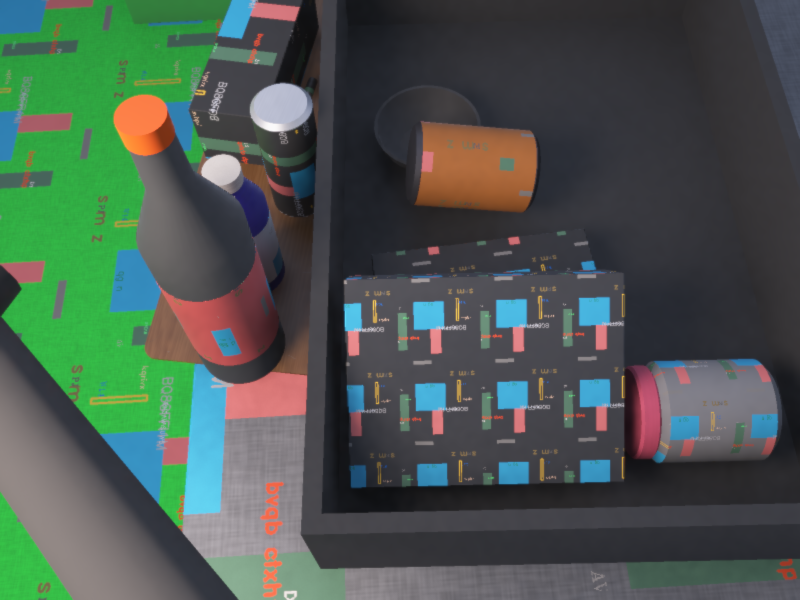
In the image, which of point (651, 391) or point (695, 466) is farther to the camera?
point (695, 466)

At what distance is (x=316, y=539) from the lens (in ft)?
1.739

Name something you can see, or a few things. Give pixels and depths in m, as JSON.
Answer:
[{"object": "bottle", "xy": [200, 251], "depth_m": 0.526}]

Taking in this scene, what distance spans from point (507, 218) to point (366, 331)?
0.244m

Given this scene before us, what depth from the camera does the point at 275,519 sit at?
2.113 feet

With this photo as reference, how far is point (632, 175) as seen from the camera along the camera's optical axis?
793 millimetres

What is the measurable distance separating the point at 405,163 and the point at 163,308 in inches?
10.35

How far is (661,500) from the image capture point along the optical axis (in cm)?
63.9

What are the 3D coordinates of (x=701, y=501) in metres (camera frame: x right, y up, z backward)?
(0.240, -0.160, -0.638)

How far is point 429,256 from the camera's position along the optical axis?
0.709 meters

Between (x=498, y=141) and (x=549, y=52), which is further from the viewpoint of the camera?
(x=549, y=52)

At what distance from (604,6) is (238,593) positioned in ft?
2.306

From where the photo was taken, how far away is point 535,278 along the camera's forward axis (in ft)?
1.926

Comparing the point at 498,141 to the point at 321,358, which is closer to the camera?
the point at 321,358

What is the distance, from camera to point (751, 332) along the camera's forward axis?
709mm

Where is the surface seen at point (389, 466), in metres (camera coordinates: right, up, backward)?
(-0.008, -0.124, -0.600)

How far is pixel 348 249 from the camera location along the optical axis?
2.489 feet

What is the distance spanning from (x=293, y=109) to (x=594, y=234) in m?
0.304
